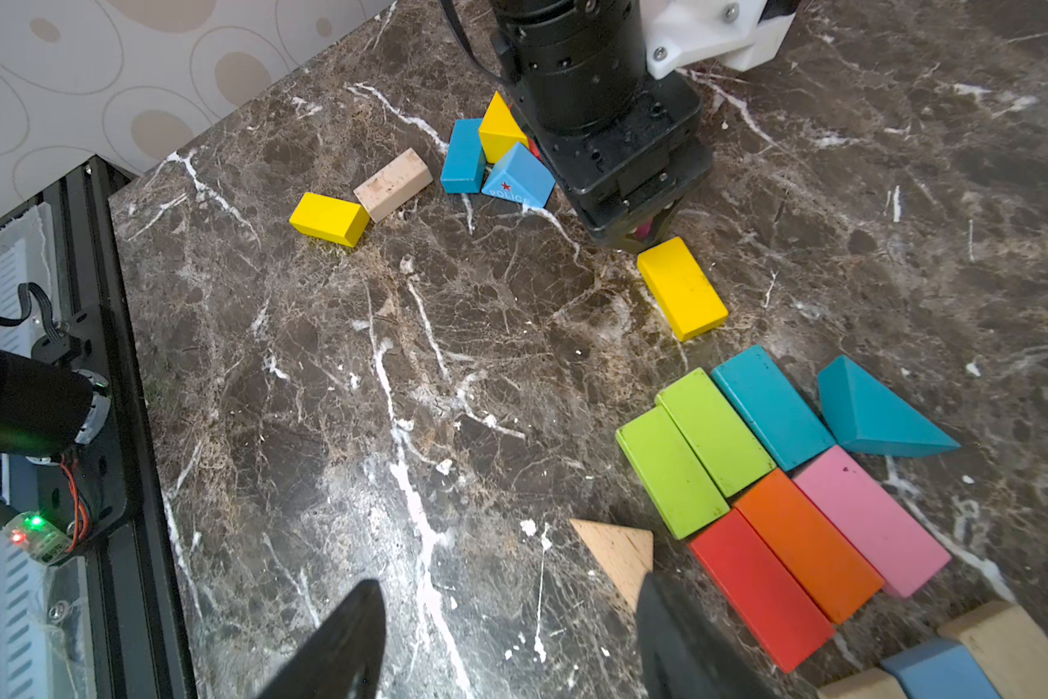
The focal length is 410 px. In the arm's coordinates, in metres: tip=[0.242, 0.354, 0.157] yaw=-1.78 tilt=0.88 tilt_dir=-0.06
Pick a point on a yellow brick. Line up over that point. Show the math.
Yellow brick: pixel (680, 286)
Where the gripper would land: (563, 571)
Offset right in the picture ≈ 0.080 m
Offset up in the picture ≈ 0.150 m
Picture right, in the arm's axes = (cos(yaw), sin(yaw)) = (cos(-1.78), sin(-1.78)) = (-0.208, -0.978)
Picture up, in the arm's axes = (-sin(yaw), cos(yaw)) = (0.978, -0.208)
Move = offset right × picture right + offset up × picture up = 0.080 × (-0.208, -0.978) + 0.150 × (0.978, -0.208) = (0.130, -0.109) m
Goal = tip + move = (0.242, 0.354) + (0.130, -0.109) = (0.372, 0.245) m
Length of the move = √(0.130² + (-0.109)²) = 0.170 m
Lined up before moving (within 0.02 m)? 0.170 ≥ 0.02, so no
